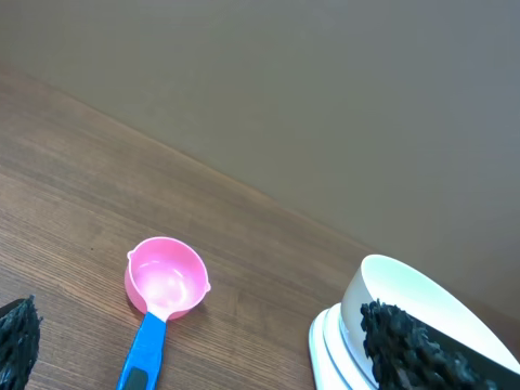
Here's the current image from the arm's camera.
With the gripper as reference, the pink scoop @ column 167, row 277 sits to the left.
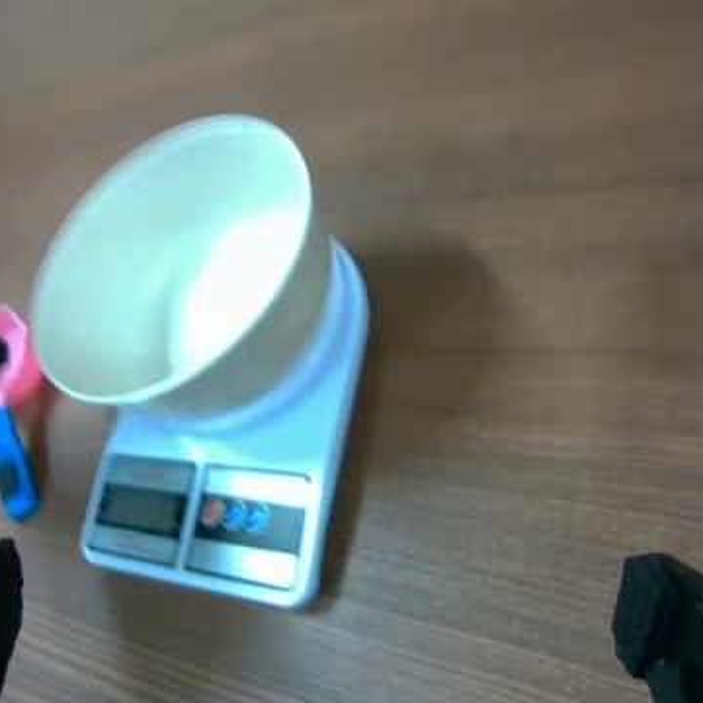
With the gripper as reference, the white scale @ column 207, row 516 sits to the left.
